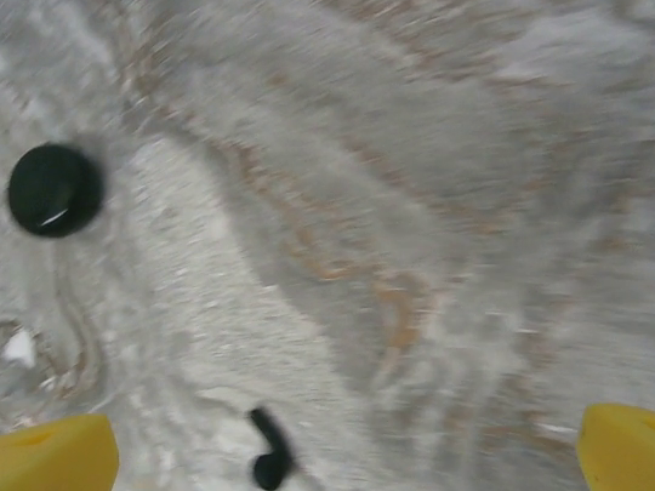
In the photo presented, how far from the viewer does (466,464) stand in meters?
0.169

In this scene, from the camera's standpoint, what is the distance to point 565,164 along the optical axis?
0.573 ft

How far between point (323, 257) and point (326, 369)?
4.6 cm

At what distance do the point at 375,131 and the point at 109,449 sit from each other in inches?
6.06

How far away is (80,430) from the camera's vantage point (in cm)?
8.4

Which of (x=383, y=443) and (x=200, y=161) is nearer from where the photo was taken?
(x=383, y=443)

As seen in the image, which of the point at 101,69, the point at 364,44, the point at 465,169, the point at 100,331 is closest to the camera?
the point at 465,169

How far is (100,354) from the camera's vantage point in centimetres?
23.0

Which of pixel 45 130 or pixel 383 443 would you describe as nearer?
pixel 383 443

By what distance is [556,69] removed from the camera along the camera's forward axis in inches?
7.13

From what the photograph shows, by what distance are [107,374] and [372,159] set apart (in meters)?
0.160

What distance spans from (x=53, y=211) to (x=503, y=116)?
210 mm

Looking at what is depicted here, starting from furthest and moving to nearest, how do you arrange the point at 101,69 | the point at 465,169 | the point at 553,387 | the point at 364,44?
the point at 101,69 > the point at 364,44 > the point at 465,169 > the point at 553,387

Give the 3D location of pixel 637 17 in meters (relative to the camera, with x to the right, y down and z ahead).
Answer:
(0.117, -0.086, 0.175)

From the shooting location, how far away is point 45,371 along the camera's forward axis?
0.787 feet

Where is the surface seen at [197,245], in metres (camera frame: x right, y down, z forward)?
(-0.060, 0.000, 0.222)

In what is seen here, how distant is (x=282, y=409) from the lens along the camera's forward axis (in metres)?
0.196

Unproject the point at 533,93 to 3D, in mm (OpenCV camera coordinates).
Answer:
(80, -59, 183)

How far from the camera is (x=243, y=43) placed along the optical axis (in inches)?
9.13

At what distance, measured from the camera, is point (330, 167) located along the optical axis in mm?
206

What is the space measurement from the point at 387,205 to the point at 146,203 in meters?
0.121

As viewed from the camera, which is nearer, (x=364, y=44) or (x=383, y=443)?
(x=383, y=443)

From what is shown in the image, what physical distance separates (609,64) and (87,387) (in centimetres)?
26.6
